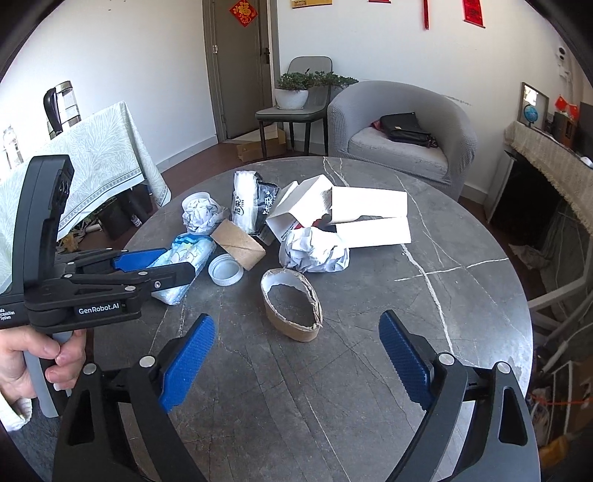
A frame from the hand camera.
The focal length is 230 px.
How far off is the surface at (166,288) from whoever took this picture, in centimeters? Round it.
15
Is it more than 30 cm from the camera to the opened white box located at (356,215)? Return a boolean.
false
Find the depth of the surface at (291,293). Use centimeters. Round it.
18
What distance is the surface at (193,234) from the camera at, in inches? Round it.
8
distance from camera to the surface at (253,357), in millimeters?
144
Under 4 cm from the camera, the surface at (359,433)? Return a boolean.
false
